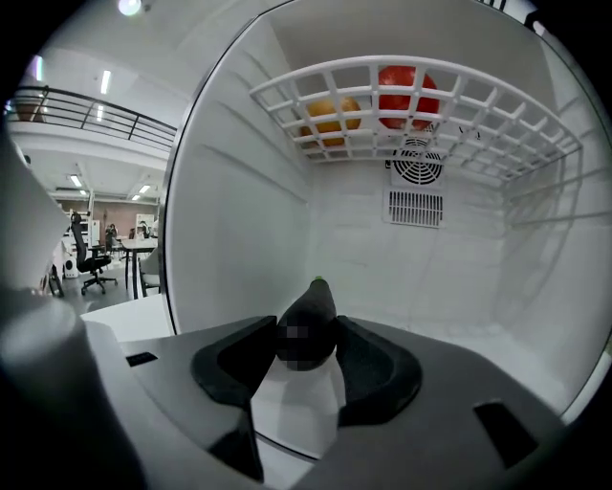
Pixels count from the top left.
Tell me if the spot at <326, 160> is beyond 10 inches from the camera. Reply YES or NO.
NO

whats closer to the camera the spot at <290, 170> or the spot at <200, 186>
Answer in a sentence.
Of the spot at <200, 186> and the spot at <290, 170>, the one nearer the lens is the spot at <200, 186>.

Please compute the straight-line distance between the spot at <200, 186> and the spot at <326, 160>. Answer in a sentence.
In the real scene, the spot at <200, 186> and the spot at <326, 160> are separated by 7.6 inches, point to point.

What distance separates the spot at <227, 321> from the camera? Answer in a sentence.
The spot at <227, 321> sits 4.2 inches from the camera.

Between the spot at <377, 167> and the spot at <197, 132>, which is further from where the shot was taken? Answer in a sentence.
Of the spot at <197, 132> and the spot at <377, 167>, the more distant from the viewpoint is the spot at <377, 167>.

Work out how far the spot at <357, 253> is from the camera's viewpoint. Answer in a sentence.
The estimated depth of the spot at <357, 253> from the camera is 8.6 inches.

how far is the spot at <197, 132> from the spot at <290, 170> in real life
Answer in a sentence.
The distance separating the spot at <290, 170> and the spot at <197, 132> is roughly 4.7 inches.

